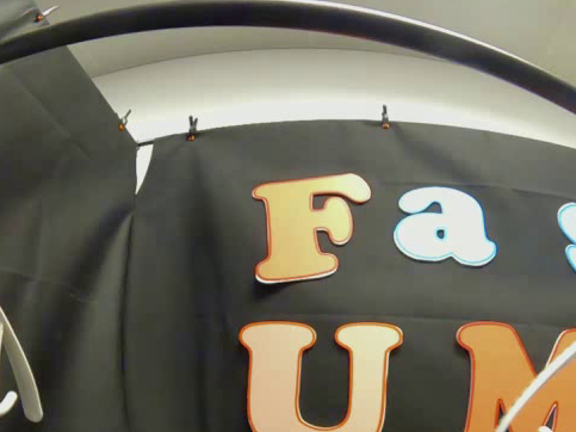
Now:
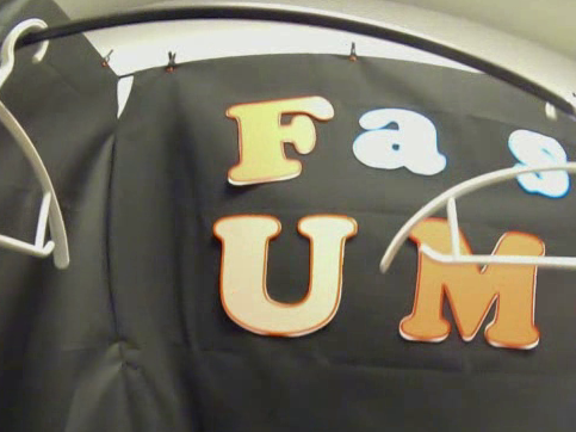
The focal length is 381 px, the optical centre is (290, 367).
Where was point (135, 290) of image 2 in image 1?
[152, 397]
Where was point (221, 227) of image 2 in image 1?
[248, 335]
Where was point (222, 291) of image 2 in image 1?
[250, 411]
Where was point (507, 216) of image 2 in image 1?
[561, 309]
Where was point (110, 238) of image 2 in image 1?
[125, 335]
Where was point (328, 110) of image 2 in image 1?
[364, 190]
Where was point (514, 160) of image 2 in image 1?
[565, 240]
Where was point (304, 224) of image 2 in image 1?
[343, 334]
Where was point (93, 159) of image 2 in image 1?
[108, 241]
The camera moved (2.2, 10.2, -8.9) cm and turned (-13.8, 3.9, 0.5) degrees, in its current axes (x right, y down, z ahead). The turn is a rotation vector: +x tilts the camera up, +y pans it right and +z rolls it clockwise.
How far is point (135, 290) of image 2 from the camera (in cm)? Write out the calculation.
Match in image 1: (152, 397)
Lens distortion: too large to triangulate
Depth ≈ 88.1 cm
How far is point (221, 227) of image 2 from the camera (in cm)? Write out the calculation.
Match in image 1: (248, 335)
Lens distortion: too large to triangulate
Depth ≈ 85.2 cm
